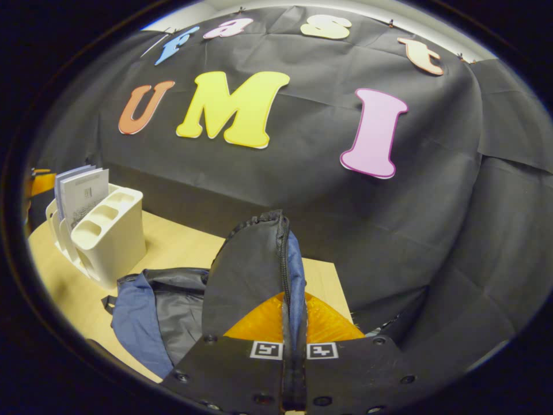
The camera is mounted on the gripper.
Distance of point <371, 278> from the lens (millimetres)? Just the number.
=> 566
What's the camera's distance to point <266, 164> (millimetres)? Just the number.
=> 542
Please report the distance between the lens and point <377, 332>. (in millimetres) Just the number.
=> 589
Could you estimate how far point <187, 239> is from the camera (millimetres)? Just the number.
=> 597
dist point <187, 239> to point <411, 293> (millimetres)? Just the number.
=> 857
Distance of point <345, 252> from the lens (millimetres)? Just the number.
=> 573
